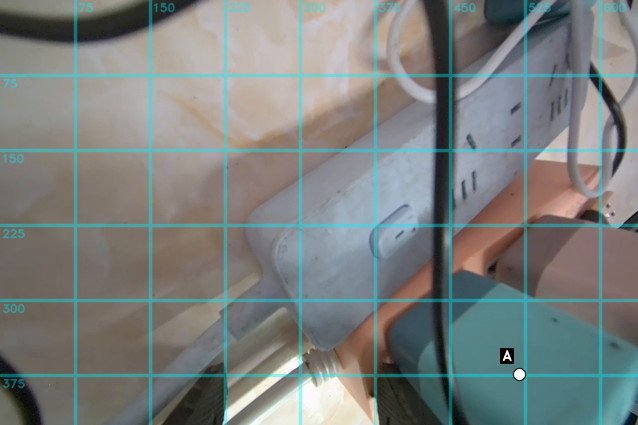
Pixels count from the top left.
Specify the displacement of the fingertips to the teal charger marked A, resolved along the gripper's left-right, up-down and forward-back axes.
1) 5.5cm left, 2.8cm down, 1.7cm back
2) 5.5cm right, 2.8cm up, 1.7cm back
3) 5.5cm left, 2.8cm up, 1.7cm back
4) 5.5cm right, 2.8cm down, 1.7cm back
2
